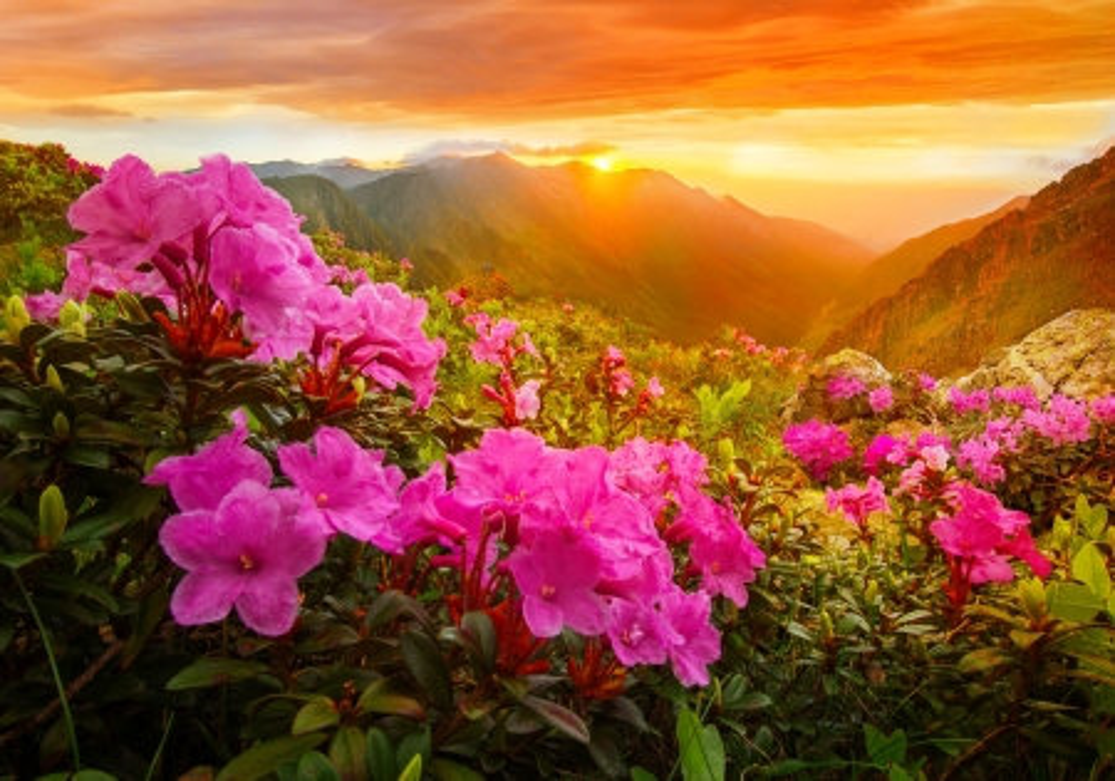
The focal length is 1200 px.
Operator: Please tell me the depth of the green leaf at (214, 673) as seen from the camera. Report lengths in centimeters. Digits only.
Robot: 36.8
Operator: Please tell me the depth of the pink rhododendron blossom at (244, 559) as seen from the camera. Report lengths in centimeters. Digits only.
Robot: 34.8
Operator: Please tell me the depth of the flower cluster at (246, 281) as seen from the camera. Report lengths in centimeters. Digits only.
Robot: 39.5
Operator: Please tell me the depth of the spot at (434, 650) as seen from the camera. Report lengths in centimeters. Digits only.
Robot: 38.0
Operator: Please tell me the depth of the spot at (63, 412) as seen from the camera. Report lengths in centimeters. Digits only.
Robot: 40.5
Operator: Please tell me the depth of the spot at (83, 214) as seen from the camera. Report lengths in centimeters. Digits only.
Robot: 39.3
